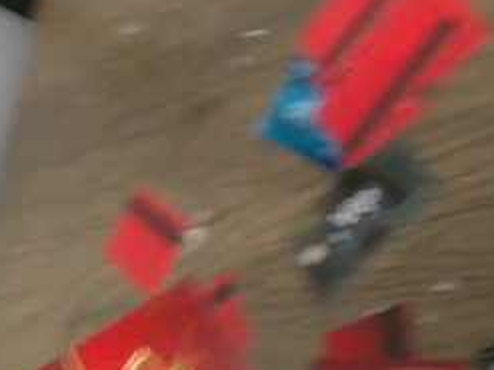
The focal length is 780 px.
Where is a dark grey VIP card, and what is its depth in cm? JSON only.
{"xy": [379, 195], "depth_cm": 38.7}
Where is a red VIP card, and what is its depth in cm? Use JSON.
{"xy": [147, 239], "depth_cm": 53.2}
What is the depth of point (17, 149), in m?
0.764
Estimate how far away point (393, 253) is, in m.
0.368
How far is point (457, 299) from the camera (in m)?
0.335
